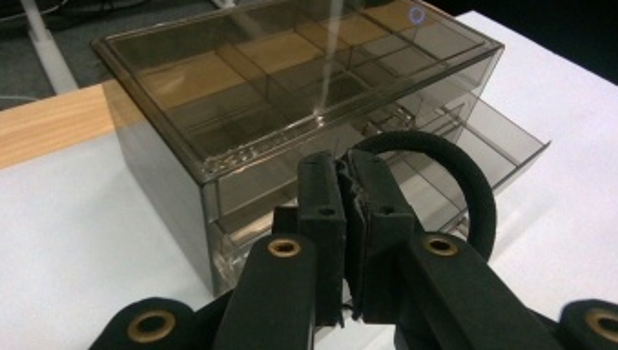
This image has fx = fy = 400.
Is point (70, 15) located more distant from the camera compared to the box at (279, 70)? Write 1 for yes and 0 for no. 1
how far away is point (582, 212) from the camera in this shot Maybe 0.321 m.
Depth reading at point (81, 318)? 0.219 m from the camera.
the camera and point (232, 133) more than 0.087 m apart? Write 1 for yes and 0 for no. 1
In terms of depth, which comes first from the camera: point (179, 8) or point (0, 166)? Point (0, 166).
